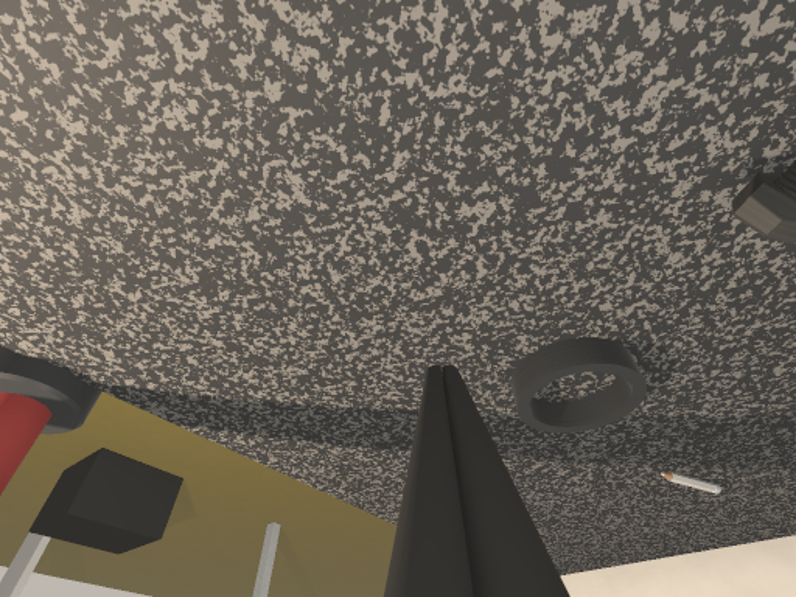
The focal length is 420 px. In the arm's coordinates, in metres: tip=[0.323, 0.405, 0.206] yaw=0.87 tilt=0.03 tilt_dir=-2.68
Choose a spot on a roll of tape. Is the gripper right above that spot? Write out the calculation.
Roll of tape: pixel (574, 361)
Where the gripper would land: (424, 185)
Gap right in the image ≈ 0.109 m
Gap up in the image ≈ -0.126 m
Image right, in the arm's axes = (cos(yaw), sin(yaw)) = (cos(0.87), sin(0.87)) = (0.645, 0.764)
Image up, in the arm's axes = (-sin(yaw), cos(yaw)) = (-0.764, 0.645)
Move = gap right × image right + gap up × image up = 0.109 × (0.645, 0.764) + (-0.126) × (-0.764, 0.645) = (0.167, 0.002) m
New position = tip + move = (0.323, 0.405) + (0.167, 0.002) = (0.490, 0.407) m
Distance to move = √(0.167² + 0.002²) = 0.167 m
Lined up (within 0.02 m)? 0.167 ≥ 0.02, so no
